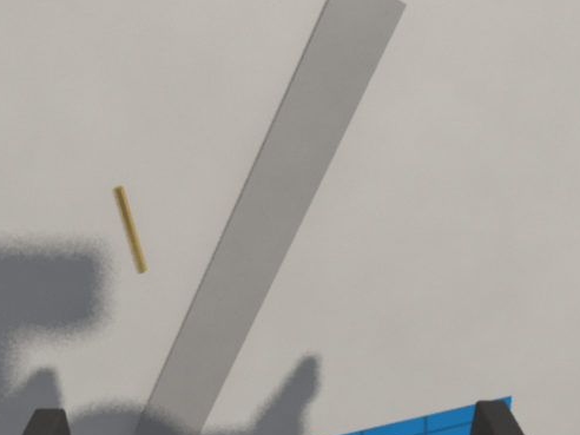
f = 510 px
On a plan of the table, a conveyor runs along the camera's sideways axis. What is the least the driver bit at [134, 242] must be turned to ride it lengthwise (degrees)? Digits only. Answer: 81
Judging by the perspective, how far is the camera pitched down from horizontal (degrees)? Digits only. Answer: 66
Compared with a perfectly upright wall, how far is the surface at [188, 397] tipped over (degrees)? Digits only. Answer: 90
